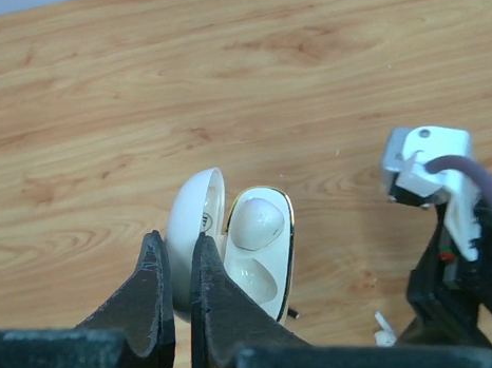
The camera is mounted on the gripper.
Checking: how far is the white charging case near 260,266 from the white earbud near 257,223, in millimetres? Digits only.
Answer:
14
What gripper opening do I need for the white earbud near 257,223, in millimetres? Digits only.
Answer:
18
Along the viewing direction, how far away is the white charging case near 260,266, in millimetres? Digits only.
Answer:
148
